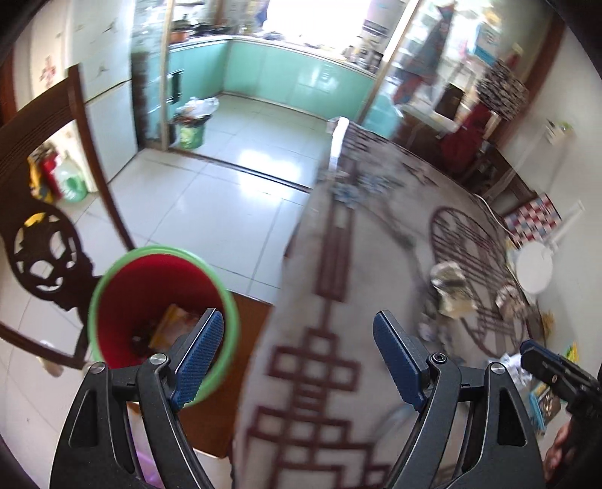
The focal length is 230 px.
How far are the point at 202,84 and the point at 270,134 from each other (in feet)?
3.197

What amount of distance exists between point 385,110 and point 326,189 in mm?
965

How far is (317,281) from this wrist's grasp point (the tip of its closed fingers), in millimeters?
162

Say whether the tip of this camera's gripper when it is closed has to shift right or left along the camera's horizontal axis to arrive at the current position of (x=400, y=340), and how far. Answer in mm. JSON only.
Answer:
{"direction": "right", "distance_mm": 43}

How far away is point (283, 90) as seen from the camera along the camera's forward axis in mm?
2192

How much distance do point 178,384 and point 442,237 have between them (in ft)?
1.732

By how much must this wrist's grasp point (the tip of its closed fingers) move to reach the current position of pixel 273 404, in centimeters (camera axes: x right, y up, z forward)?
(-2.3, -12.4, 6.3)

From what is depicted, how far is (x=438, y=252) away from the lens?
40.4 cm

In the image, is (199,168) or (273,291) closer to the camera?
(273,291)

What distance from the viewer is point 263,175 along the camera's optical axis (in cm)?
152.5

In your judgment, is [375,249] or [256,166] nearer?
[375,249]

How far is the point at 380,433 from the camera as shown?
192 mm

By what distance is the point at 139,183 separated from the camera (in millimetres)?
1210

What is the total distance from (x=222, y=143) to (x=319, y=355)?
5.927 ft

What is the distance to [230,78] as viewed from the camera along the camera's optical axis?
210.5cm

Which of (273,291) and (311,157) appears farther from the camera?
(311,157)

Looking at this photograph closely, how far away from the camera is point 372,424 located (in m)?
0.199

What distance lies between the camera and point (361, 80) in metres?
1.938

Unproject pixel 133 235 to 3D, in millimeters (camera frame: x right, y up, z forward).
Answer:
(-879, 63, 1014)

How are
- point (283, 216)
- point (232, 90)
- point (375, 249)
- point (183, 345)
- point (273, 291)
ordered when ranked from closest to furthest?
point (183, 345) < point (375, 249) < point (273, 291) < point (283, 216) < point (232, 90)

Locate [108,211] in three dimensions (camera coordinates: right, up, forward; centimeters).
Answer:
(-39.1, 7.5, 35.8)

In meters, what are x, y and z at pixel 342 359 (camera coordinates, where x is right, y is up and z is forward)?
(0.052, -0.128, 0.240)

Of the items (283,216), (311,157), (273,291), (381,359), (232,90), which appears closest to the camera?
(381,359)

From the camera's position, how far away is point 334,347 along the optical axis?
246 mm

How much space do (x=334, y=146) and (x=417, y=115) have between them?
0.871m

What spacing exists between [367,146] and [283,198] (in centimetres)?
92.0

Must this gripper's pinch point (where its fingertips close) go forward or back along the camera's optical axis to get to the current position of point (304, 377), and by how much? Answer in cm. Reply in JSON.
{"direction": "forward", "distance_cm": 8.7}
